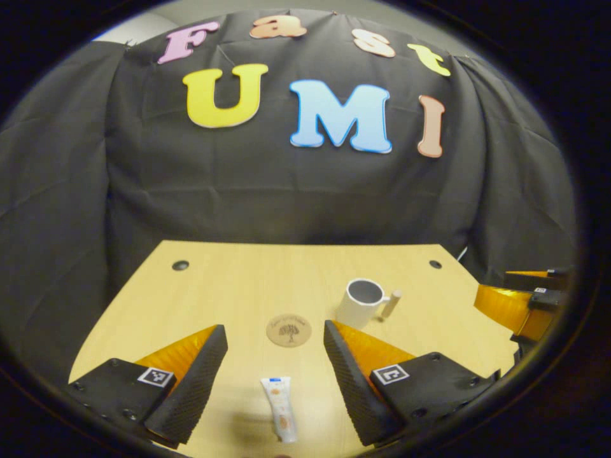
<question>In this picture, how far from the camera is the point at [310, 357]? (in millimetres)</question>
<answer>around 333 mm</answer>
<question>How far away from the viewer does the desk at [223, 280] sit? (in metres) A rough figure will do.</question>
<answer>around 0.53 m</answer>
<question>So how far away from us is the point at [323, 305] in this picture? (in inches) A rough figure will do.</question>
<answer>around 19 in</answer>
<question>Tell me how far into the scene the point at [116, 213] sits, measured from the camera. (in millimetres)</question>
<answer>around 731 mm</answer>
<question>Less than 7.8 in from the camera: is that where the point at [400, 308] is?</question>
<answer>nope</answer>
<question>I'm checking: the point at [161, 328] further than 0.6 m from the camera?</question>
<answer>nope</answer>
